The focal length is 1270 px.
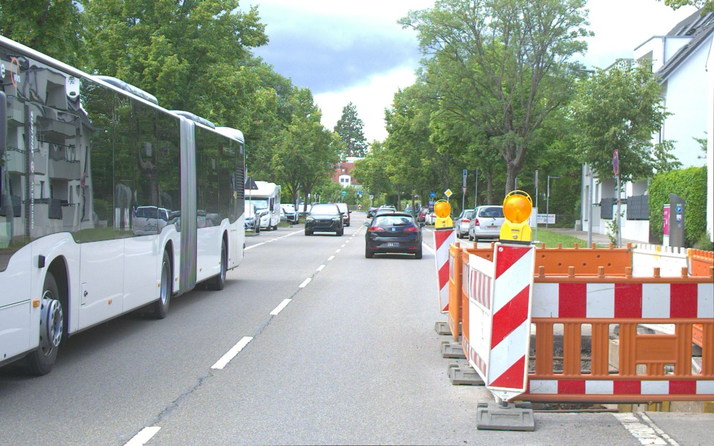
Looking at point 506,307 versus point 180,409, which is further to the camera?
point 180,409

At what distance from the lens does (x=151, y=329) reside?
1613 cm

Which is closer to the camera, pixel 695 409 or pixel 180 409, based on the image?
pixel 180 409

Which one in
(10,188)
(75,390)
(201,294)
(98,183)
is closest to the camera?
(10,188)

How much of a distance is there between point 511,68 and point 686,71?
54.8ft

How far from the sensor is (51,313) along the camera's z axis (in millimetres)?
10953

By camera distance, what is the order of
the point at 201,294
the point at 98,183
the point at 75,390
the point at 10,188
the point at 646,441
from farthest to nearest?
the point at 201,294
the point at 98,183
the point at 75,390
the point at 10,188
the point at 646,441

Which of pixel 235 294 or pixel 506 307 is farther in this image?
pixel 235 294

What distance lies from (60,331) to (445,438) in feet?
13.6

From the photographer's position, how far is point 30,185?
1040 cm

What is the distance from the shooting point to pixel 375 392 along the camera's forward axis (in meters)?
10.8

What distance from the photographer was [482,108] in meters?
71.1

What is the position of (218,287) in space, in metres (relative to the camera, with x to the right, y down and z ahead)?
(-2.52, 1.27, 23.61)

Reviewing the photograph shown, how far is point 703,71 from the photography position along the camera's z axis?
57295mm

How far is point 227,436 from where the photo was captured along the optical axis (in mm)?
8721

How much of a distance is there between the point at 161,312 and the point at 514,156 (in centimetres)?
6269

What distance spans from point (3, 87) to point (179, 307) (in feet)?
27.0

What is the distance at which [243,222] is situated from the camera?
24.1 meters

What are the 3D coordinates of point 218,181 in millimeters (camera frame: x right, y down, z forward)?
(-2237, -596, 20969)

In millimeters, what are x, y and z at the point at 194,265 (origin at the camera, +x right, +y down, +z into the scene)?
(-2325, 675, 18463)

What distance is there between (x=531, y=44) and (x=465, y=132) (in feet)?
22.3

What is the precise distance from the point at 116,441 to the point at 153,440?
0.81ft

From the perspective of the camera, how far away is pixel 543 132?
7071cm
